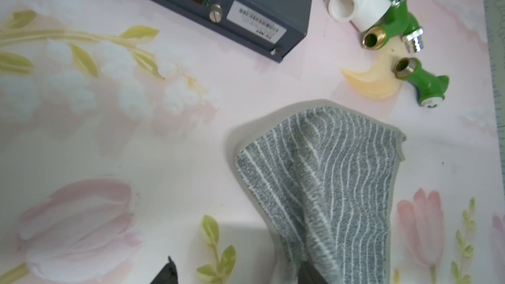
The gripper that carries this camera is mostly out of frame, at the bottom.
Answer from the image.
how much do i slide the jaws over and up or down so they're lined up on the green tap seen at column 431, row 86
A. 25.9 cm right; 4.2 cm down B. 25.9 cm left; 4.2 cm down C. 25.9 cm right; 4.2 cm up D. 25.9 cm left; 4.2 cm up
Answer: C
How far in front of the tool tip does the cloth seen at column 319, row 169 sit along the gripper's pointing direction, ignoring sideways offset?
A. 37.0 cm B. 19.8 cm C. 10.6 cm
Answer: C
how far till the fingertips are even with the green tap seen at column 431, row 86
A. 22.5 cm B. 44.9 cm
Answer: A
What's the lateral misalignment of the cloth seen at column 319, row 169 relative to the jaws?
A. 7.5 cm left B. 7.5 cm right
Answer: B
